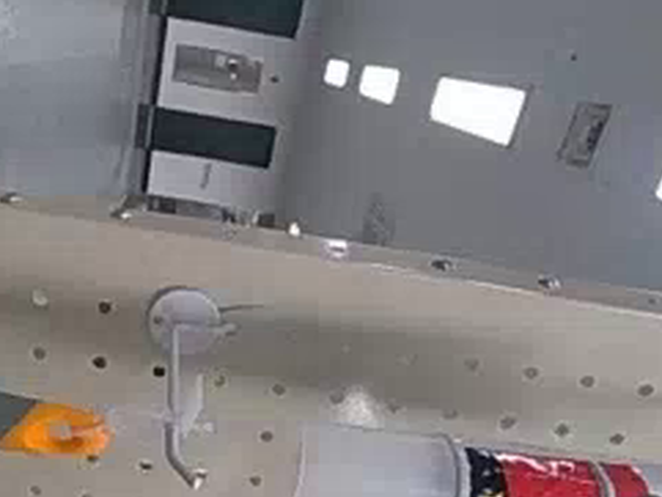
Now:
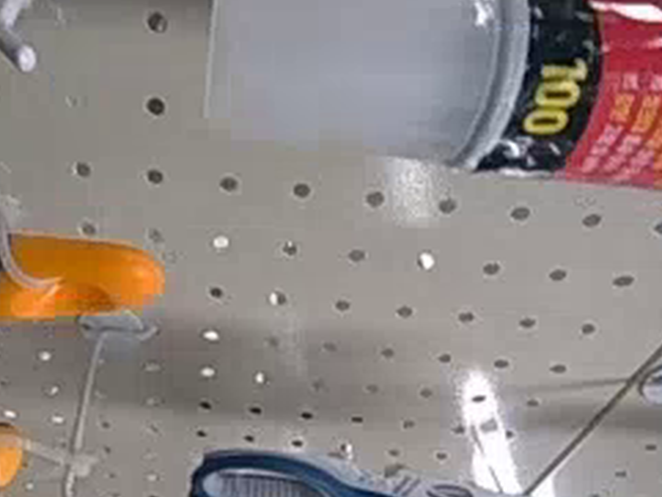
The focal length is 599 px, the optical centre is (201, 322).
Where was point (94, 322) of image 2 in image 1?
out of view
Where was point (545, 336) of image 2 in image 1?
out of view
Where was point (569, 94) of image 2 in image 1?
out of view
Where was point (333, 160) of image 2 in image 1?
hidden
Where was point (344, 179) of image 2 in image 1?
hidden
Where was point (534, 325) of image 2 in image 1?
out of view
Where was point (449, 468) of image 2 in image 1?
out of view
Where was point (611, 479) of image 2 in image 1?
out of view
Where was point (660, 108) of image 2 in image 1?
out of view
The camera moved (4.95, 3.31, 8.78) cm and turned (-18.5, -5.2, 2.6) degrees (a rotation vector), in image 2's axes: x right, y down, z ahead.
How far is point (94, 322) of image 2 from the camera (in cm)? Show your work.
Match in image 1: out of view, so can't triangulate
Depth ≈ 29.3 cm
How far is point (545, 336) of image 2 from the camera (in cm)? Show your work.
Match in image 1: out of view, so can't triangulate
Depth ≈ 28.1 cm
